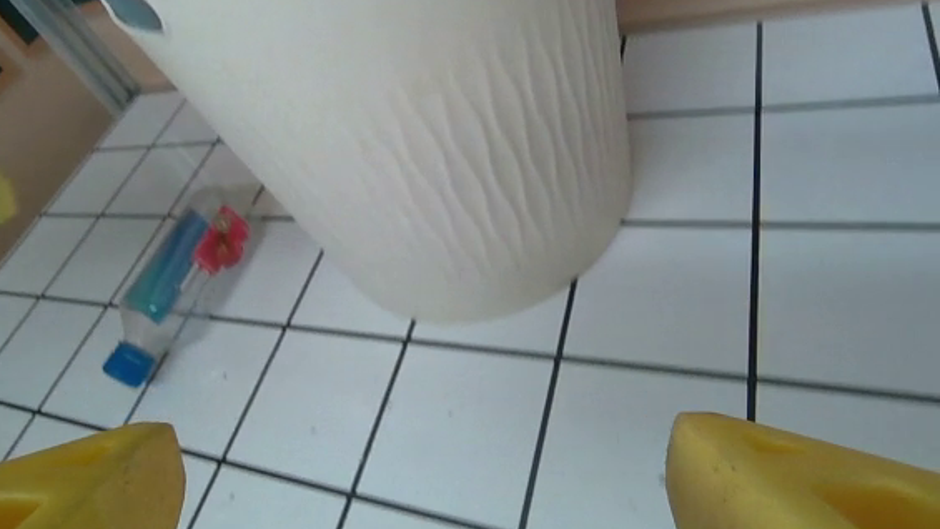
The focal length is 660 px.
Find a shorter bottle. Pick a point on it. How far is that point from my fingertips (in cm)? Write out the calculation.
Where the fingertips would meet: pixel (421, 454), depth ≈ 9.3 cm
Shorter bottle: pixel (205, 238), depth ≈ 49.3 cm
Forward = object depth − fingertip depth = 49.3 − 9.3 = 40.0 cm
Right of the fingertips ≈ -15.3 cm
Down from the fingertips ≈ -1.4 cm
Total distance = √(forward² + right² + down²) = √(40.0² + (-15.3)² + (-1.4)²) = 42.8 cm
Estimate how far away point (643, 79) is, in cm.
50.2
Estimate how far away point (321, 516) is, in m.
0.368
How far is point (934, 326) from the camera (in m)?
0.313
